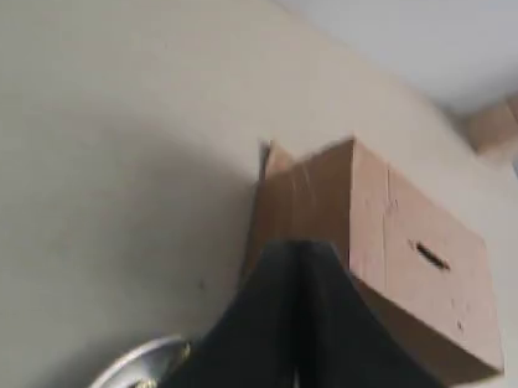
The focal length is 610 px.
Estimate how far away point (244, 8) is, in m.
0.668
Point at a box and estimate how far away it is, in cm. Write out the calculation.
Pixel: (419, 267)
Endpoints: (260, 184), (495, 313)
Size in pixels = sqrt((495 - 260)^2 + (313 - 184)^2) = 268 px
Real size ≈ 22.4 cm
Depth = focal length * real size / size in pixels = 610 * 22.4 / 268 = 51.0 cm
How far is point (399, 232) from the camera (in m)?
0.466
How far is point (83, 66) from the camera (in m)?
0.453
